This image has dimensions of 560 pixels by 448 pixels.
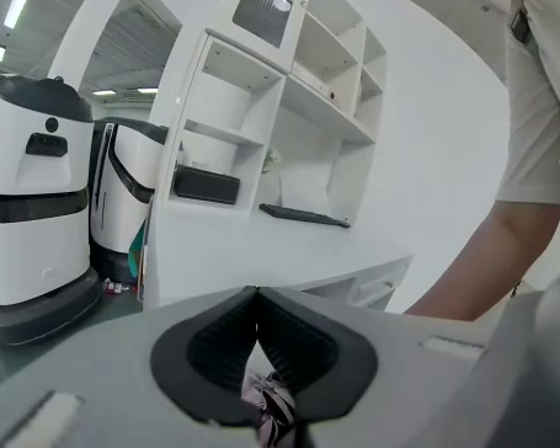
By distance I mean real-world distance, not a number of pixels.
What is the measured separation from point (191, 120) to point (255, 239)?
0.358 metres

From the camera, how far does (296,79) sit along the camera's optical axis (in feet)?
1.779

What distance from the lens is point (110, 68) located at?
2.090 meters

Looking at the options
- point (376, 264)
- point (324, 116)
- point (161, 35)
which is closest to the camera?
point (376, 264)

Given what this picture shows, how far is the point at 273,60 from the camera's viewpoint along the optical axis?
460 mm

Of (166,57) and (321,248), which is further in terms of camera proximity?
(166,57)

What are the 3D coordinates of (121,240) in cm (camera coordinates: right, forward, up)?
(-97.1, 91.2, -13.3)

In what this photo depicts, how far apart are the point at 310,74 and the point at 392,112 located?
0.631m

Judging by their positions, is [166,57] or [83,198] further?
[166,57]

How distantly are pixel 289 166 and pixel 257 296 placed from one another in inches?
42.17

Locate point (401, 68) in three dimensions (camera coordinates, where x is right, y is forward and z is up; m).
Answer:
(0.783, 0.811, 0.903)

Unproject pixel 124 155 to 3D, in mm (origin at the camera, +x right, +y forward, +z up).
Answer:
(-900, 811, 382)

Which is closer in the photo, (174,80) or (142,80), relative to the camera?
(174,80)

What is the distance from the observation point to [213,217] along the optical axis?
1.556ft

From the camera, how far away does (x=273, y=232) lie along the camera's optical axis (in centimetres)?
53.2

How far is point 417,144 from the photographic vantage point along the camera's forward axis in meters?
0.824

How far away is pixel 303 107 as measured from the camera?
76.5cm

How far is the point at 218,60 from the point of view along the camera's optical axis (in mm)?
448

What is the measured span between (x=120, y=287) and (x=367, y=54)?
7.126 ft

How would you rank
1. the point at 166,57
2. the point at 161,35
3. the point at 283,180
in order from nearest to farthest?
the point at 283,180
the point at 161,35
the point at 166,57

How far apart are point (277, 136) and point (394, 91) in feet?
2.515

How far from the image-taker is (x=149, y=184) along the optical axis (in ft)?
3.056

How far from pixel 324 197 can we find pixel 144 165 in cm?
112.6
